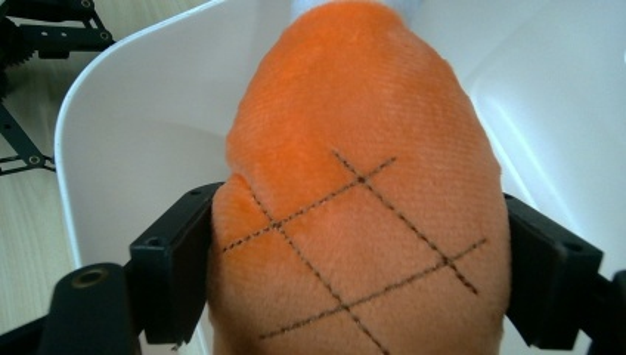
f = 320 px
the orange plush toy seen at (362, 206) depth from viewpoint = 6.6 cm
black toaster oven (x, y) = Can't see any black toaster oven
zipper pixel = Not in this picture
